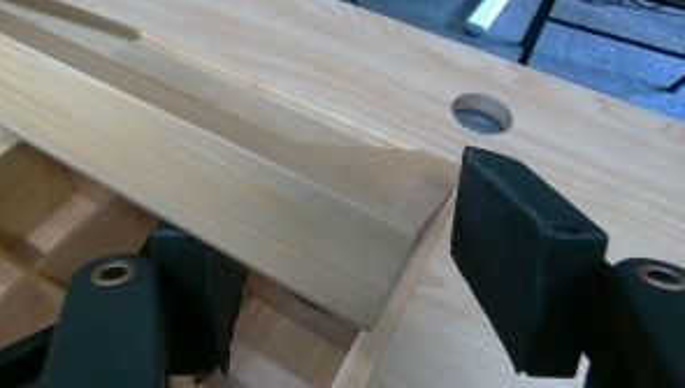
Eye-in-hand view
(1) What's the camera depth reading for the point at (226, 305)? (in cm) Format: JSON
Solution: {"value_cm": 8.2}
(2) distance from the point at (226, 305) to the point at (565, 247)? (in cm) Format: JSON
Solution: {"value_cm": 5.2}
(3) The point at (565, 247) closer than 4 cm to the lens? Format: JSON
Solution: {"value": false}
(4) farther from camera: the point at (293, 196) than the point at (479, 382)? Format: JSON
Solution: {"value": false}
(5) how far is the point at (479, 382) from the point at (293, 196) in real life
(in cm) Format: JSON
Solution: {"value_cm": 24.9}
